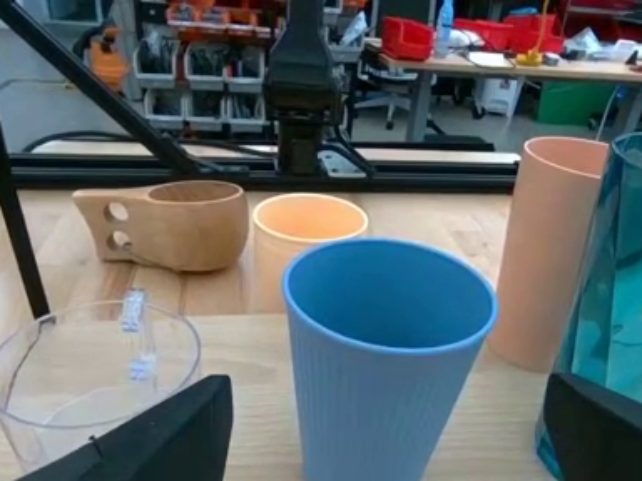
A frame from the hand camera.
In the photo, is the blue cup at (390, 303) right or left of the tan mug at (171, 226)? Answer: right
In the camera image, is the blue cup up or down from the tan mug? Answer: down
does moving the tan mug to the blue cup mean bringing it closer to the camera or farther from the camera? Answer: closer
